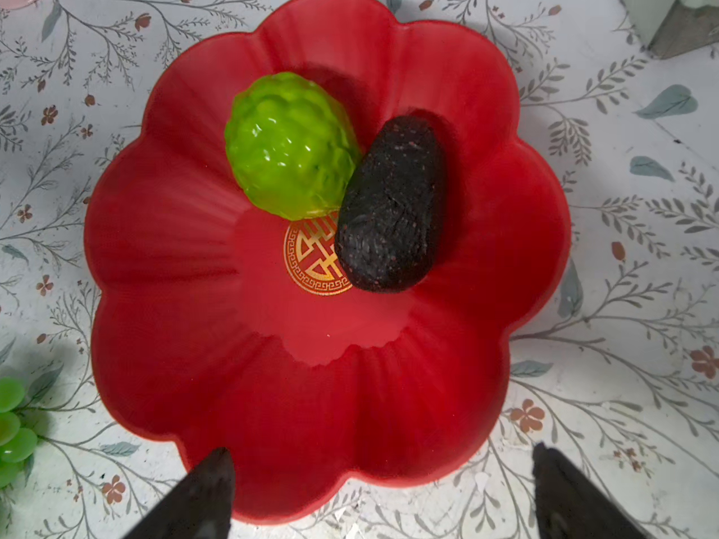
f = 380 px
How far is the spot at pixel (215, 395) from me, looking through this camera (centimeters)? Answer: Approx. 21.4 centimeters.
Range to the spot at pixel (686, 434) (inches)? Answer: Approx. 6.8 inches.
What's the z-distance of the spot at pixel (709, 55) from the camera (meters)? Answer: Approx. 0.199 meters.
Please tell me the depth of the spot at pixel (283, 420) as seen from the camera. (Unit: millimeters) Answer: Approx. 208 millimeters.
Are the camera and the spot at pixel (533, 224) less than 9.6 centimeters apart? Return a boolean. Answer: False
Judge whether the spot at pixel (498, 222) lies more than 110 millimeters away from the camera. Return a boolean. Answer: True
